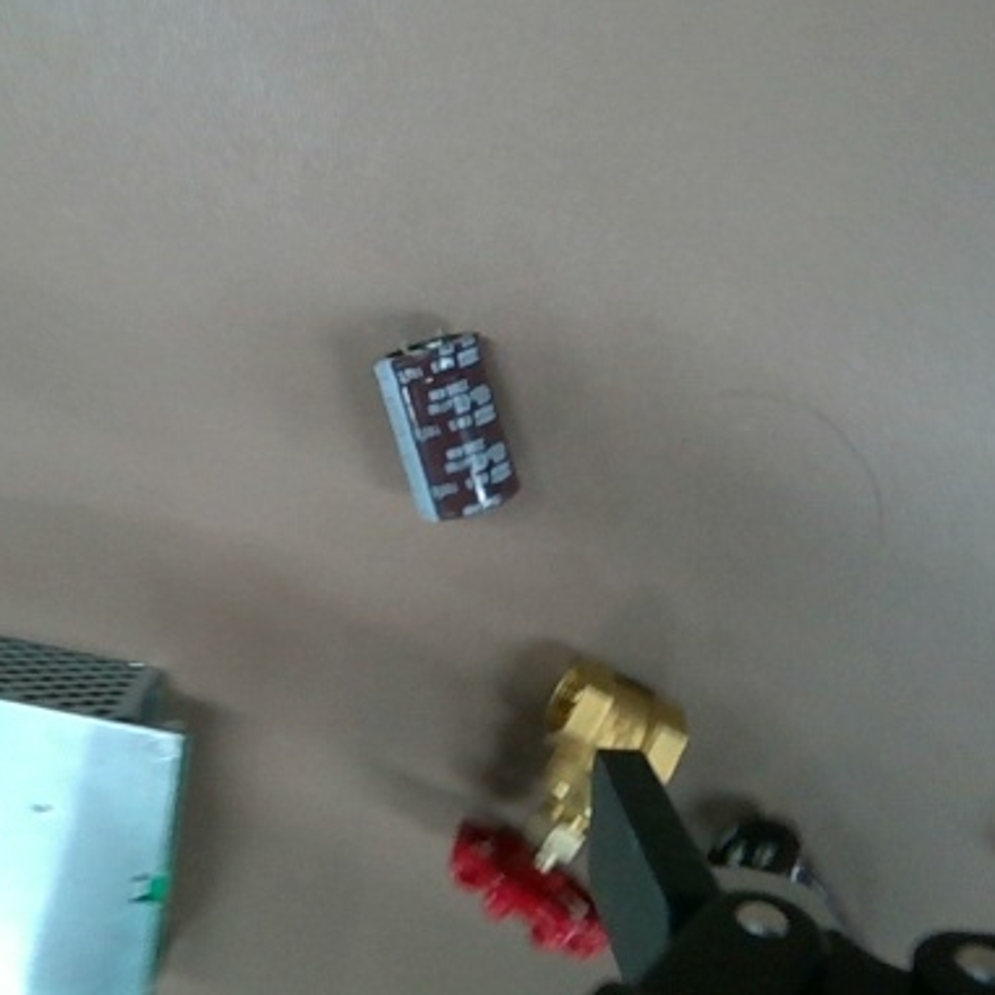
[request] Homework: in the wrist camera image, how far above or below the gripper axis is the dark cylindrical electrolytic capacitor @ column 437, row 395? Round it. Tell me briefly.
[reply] Target offset 0.06 metres up.
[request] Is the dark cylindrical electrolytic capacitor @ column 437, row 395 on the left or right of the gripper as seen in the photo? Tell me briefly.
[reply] Right, no doubt.
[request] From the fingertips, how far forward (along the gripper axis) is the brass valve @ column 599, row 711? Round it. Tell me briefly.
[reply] Close to 0.12 metres.
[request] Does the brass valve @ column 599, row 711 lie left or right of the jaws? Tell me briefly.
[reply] Easy: right.
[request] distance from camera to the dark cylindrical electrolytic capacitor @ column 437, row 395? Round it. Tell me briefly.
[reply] Somewhere near 0.27 metres.
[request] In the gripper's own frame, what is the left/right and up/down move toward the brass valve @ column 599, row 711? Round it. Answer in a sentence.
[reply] Move the gripper 0.08 metres right and 0.03 metres down.
